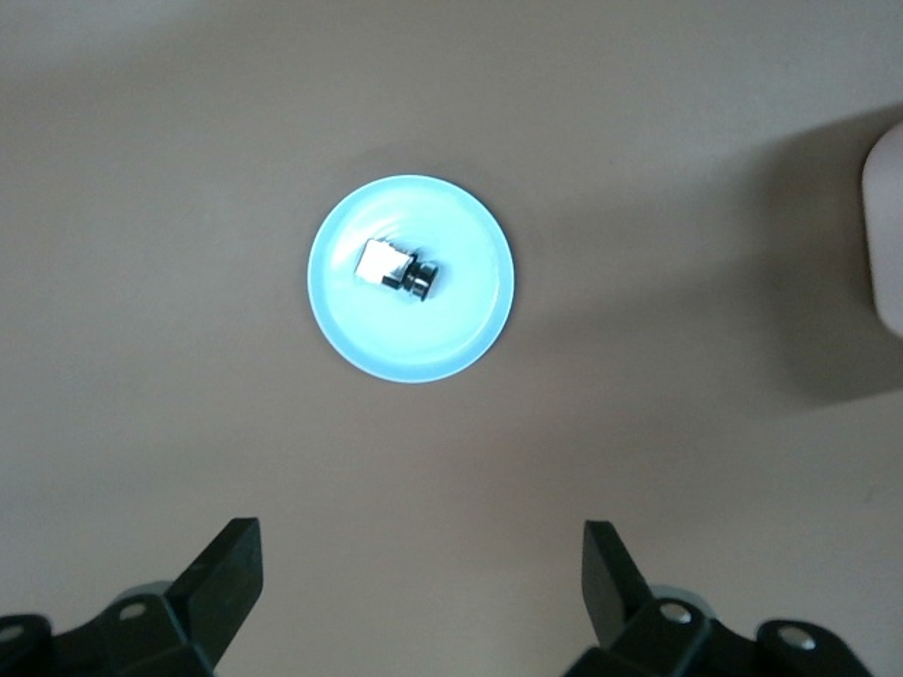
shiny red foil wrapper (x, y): shiny red foil wrapper not visible
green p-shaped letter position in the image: no green p-shaped letter in this image
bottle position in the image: not in the image
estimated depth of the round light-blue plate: 509 mm
